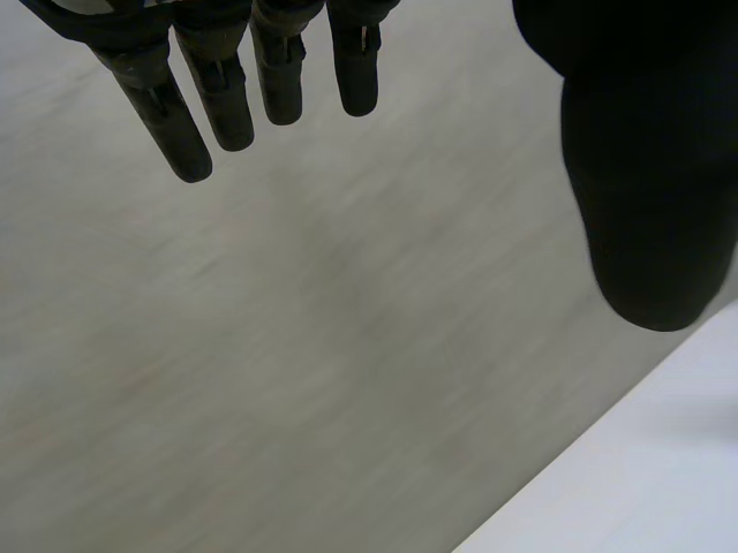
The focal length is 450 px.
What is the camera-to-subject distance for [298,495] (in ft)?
1.842

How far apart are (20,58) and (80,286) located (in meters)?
0.302

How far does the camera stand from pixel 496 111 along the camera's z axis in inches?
30.02

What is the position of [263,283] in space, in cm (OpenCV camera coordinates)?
(-14.1, 0.5, 59.9)

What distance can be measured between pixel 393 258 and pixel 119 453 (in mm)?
421

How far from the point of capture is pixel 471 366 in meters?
0.660

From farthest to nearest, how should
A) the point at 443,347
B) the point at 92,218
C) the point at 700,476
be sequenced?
the point at 443,347, the point at 92,218, the point at 700,476

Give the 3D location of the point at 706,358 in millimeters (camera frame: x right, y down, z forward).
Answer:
(514, 120, 686)

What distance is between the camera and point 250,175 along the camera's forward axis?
62.2 centimetres

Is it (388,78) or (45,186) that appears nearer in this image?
(45,186)

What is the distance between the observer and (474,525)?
24.30 inches

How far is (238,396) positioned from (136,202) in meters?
0.279

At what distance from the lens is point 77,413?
0.512 meters

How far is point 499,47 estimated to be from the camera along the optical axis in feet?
2.597

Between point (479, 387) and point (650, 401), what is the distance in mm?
258

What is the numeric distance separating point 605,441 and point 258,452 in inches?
18.71

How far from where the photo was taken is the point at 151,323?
21.70 inches

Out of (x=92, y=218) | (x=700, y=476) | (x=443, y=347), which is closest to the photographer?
(x=700, y=476)

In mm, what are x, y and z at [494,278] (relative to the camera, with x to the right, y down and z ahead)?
(191, -3, 699)

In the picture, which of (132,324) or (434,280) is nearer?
(132,324)

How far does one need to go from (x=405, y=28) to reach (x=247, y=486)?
2.381ft

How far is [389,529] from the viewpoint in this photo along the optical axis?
58.5cm

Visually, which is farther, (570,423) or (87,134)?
(570,423)
